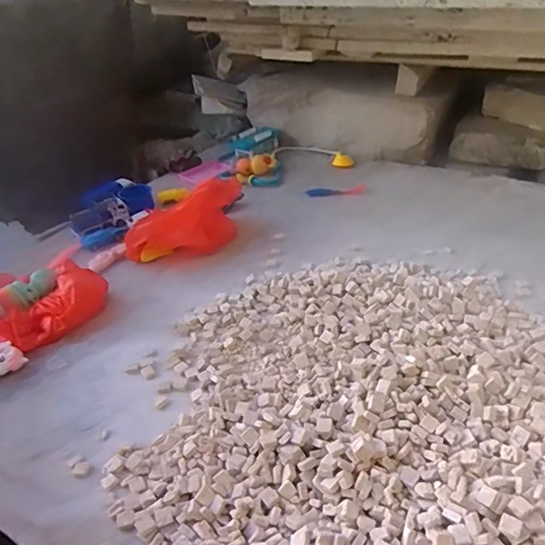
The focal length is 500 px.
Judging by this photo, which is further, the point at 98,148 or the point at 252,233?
the point at 98,148

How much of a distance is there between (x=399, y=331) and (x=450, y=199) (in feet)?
1.466

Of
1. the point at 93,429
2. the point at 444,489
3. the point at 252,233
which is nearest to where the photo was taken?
the point at 444,489

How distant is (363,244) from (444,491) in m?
0.495

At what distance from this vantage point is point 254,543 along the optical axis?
42.2 cm

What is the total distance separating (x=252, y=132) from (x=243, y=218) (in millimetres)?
335

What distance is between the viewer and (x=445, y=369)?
1.862ft

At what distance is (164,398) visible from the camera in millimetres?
599

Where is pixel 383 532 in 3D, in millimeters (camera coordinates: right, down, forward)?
(93, 219, 404)

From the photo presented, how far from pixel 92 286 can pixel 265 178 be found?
1.565ft

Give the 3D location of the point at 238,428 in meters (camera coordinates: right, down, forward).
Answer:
(-0.036, 0.168, 0.529)

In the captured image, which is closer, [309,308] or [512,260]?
[309,308]

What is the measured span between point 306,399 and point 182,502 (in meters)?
0.170

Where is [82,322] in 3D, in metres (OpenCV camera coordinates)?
(-0.270, 0.073, 0.715)

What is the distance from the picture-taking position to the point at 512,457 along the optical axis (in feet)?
1.484

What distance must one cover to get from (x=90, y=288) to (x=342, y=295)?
36.9 cm

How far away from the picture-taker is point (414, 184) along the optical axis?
1025 mm

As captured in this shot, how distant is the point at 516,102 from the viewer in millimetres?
1153

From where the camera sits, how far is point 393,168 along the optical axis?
3.655 feet

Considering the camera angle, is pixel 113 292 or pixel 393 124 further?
pixel 393 124

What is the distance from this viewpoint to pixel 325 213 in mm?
949

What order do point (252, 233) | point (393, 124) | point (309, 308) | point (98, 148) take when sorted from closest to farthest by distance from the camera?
point (309, 308) < point (252, 233) < point (393, 124) < point (98, 148)

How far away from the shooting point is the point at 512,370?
54.2cm
